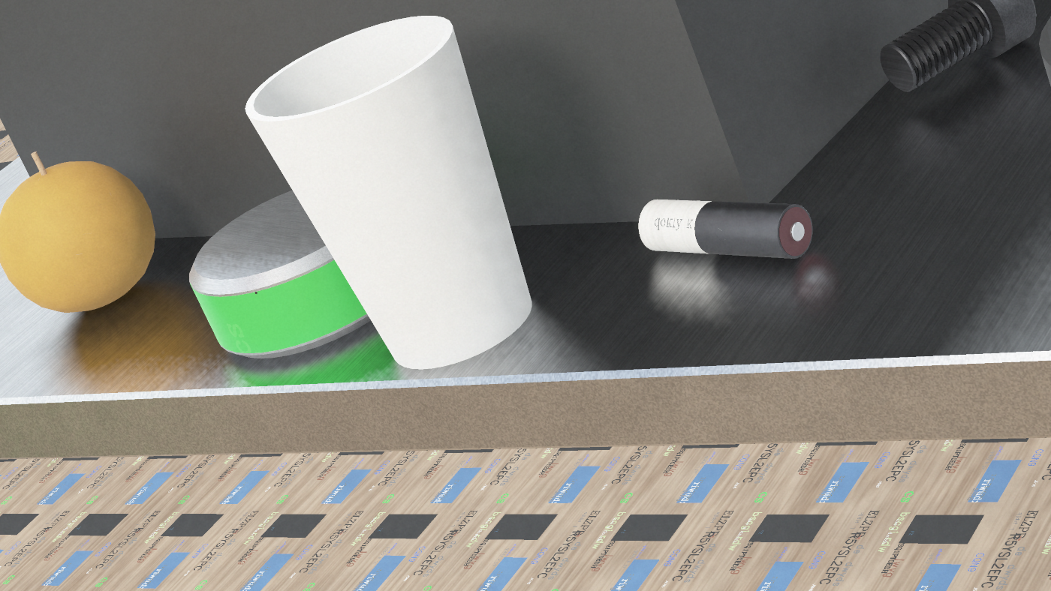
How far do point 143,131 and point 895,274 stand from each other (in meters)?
0.39

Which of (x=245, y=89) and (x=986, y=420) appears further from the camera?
(x=245, y=89)

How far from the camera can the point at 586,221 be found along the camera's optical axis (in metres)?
0.86

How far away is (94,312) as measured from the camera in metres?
0.97

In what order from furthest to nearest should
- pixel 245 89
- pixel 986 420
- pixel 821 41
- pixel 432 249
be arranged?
pixel 245 89
pixel 821 41
pixel 432 249
pixel 986 420

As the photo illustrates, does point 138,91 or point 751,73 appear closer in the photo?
point 751,73

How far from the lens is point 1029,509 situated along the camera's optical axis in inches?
77.47

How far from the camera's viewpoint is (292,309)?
83.7 cm

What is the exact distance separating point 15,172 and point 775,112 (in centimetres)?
53.0

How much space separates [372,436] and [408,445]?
0.01 m

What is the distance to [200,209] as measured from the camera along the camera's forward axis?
39.13 inches

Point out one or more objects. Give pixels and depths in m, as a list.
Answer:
- battery (726, 228): 0.771 m
- cup (400, 186): 0.755 m

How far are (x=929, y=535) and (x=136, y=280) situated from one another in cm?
116.9

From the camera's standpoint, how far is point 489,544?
2.26 m

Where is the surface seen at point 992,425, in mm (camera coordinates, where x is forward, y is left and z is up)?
(672, -138, -38)

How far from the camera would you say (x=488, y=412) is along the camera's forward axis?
30.64 inches

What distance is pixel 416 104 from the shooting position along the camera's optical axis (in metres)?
0.75

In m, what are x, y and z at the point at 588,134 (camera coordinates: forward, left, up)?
(0.830, -0.023, 0.059)
